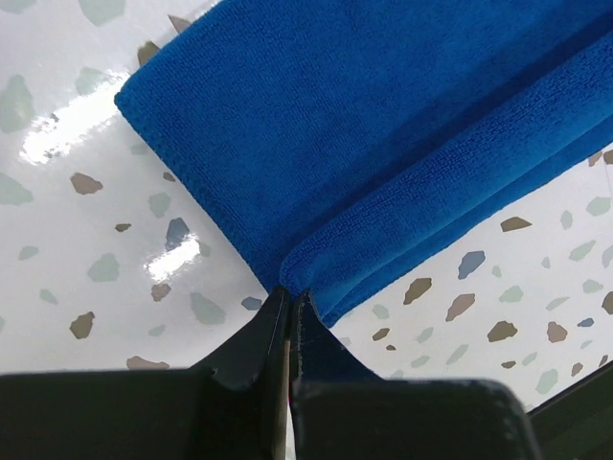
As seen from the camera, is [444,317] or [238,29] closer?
[238,29]

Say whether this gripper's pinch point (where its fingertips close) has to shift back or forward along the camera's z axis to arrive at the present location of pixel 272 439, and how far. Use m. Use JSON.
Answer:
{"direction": "back", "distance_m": 0.077}

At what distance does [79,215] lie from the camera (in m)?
0.151

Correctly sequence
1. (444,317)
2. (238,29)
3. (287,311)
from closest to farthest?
1. (287,311)
2. (238,29)
3. (444,317)

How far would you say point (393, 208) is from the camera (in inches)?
6.40

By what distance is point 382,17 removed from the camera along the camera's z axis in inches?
5.76

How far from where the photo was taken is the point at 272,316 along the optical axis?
0.109 m

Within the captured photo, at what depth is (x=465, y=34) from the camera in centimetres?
15.7

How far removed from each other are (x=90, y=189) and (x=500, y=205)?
0.617 feet

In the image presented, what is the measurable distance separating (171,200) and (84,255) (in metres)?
0.044

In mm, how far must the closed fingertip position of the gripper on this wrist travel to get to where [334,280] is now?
22

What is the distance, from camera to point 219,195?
0.532ft

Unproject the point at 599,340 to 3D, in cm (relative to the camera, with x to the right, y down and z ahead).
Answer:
(18.9, 7.1, 24.3)

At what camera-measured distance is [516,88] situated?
0.557 feet

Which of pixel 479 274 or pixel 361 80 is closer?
pixel 361 80

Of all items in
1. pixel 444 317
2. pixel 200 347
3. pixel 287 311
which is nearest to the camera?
pixel 287 311

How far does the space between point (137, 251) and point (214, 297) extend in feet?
0.131

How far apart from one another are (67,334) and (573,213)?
10.31 inches

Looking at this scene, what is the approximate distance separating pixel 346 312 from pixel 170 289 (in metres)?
0.085

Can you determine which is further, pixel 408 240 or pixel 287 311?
pixel 408 240

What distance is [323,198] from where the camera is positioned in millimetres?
172

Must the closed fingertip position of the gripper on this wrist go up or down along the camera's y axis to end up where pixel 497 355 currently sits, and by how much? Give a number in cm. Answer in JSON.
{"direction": "down", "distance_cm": 5.1}

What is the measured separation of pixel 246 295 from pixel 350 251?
0.056 m

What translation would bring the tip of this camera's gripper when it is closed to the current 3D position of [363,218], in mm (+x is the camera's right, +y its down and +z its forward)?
(30, -31, 13)

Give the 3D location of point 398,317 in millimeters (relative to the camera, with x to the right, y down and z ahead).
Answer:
(47, 46, 203)

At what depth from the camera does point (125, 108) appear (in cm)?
13.7

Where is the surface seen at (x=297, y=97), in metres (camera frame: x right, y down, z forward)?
(-0.006, -0.056, 0.155)
